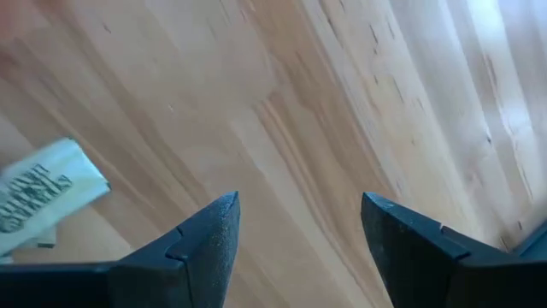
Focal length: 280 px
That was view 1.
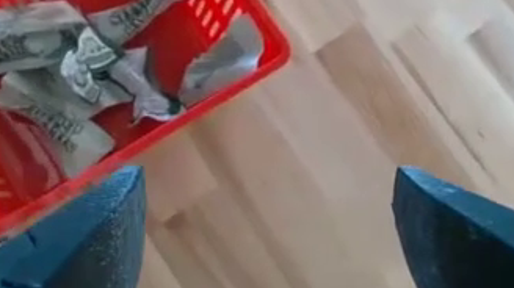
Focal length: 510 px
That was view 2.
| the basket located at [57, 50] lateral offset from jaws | Left: 0.096 m. |
